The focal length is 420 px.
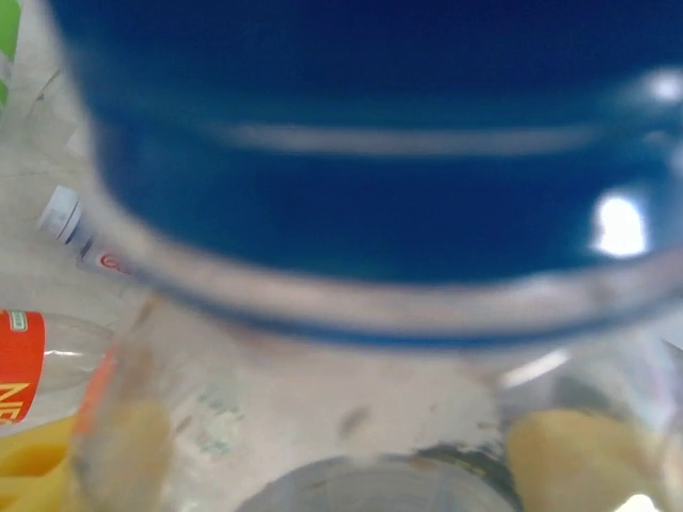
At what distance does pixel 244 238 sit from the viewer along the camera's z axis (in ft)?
0.607

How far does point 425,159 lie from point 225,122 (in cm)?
8.7

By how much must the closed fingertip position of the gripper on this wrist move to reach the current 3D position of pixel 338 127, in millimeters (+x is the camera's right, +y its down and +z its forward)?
(1, -90, 85)

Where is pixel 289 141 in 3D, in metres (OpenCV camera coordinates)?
(-0.020, -0.050, 0.179)

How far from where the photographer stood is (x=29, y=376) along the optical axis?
0.663ft

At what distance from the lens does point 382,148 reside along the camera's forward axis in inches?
6.99

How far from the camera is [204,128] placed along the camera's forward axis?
183 mm

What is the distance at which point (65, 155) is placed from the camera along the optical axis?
295 mm

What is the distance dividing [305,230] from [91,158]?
0.710ft

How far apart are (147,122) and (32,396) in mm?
145

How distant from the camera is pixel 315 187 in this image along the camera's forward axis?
0.180m

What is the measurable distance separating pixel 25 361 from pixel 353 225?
0.565 ft

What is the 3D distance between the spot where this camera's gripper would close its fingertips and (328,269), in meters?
0.096

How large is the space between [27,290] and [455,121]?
0.268 metres

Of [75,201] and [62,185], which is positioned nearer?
[75,201]

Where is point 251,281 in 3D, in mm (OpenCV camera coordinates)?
(-37, 10, 184)

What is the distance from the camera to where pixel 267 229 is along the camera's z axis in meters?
0.183

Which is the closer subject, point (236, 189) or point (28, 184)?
point (236, 189)

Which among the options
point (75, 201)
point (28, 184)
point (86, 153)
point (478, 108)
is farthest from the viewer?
point (86, 153)

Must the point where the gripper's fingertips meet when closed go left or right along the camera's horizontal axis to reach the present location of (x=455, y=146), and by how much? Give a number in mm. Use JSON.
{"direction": "right", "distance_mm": 50}

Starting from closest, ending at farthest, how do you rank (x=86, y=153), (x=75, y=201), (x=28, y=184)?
(x=75, y=201) → (x=28, y=184) → (x=86, y=153)

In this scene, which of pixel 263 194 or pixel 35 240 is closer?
pixel 263 194

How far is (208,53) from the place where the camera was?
0.173m

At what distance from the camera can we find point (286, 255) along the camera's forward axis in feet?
0.603

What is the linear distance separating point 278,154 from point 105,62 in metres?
0.091

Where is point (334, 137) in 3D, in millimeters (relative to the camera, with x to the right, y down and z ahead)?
(0, -51, 178)
